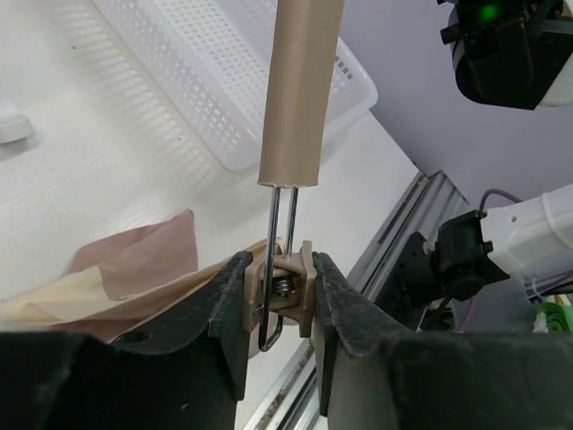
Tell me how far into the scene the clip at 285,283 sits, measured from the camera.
The clip at 285,283 sits about 12.7 cm away.

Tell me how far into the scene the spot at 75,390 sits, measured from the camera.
The spot at 75,390 sits about 3.8 cm away.

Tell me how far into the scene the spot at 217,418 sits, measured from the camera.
The spot at 217,418 sits about 8.3 cm away.

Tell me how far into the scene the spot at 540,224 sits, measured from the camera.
The spot at 540,224 sits about 39.6 cm away.

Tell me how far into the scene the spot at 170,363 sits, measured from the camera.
The spot at 170,363 sits about 5.4 cm away.

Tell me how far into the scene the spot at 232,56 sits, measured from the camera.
The spot at 232,56 sits about 56.1 cm away.

